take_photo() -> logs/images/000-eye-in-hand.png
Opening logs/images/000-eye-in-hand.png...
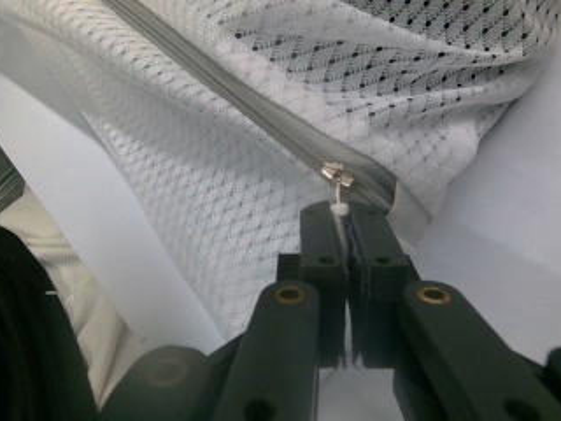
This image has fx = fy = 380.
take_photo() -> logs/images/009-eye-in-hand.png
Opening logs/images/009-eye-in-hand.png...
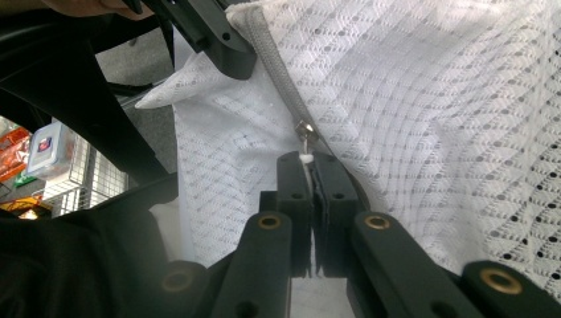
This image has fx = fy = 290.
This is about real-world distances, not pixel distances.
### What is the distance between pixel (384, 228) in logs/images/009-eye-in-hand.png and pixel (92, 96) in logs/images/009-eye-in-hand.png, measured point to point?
35.3 centimeters

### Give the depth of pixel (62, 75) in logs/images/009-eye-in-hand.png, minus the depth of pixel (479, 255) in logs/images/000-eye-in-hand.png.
14.7 centimeters

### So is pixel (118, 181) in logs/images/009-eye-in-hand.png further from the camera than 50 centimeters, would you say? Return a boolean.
true

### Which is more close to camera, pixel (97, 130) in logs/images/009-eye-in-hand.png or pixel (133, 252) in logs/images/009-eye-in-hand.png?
pixel (133, 252) in logs/images/009-eye-in-hand.png

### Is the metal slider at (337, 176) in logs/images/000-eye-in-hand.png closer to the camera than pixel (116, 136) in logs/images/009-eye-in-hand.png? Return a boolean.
true

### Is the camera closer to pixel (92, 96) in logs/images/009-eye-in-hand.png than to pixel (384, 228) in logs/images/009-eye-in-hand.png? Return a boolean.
false

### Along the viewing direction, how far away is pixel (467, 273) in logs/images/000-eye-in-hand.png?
13.7 centimeters

